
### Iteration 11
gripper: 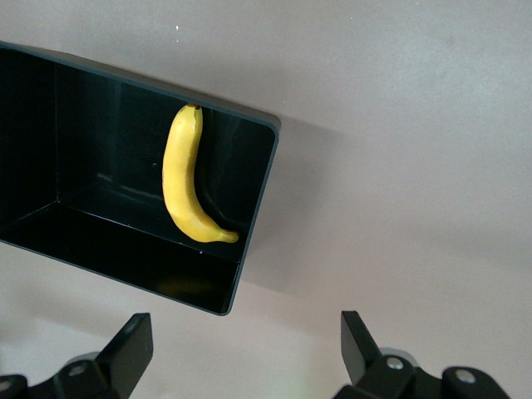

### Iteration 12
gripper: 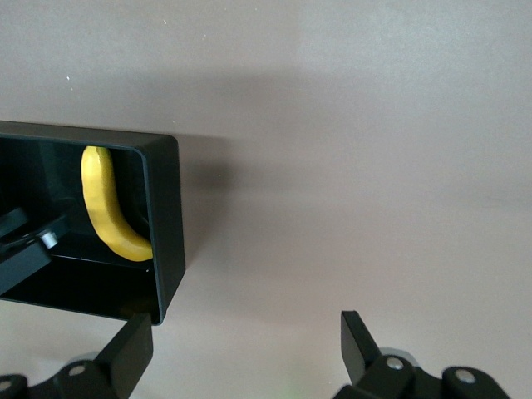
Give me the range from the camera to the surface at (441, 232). 412 mm
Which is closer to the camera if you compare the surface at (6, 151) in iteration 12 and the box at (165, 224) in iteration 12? the box at (165, 224) in iteration 12
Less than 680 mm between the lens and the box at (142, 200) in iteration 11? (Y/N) Y
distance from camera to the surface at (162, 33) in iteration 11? 376 mm
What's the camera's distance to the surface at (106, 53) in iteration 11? 396 mm
